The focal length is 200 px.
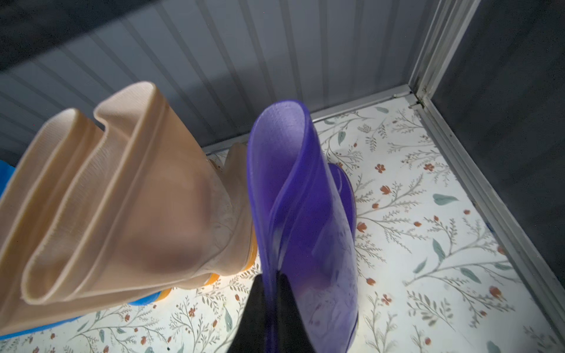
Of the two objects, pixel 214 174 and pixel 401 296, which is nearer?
pixel 214 174

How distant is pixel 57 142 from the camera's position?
18.2 cm

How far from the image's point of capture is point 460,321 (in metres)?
0.249

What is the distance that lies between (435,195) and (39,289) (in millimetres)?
444

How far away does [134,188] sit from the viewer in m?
0.138

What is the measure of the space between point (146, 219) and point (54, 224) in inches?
1.98

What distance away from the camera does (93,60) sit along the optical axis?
1.058 feet

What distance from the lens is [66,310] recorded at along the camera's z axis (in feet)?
0.513

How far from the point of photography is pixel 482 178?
338 mm

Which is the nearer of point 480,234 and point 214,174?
point 214,174

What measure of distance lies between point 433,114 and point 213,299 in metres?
0.532

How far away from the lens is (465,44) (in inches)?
12.76

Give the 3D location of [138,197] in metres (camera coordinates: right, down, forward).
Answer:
(-0.096, 0.016, 0.141)

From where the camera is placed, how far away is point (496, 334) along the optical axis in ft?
0.774

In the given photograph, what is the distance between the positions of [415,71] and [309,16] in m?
0.267

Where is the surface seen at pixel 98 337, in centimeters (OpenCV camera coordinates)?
(-32.2, 28.2, 36.4)

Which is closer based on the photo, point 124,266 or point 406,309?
point 124,266

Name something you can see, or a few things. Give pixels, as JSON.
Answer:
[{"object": "purple boot", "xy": [305, 214]}]
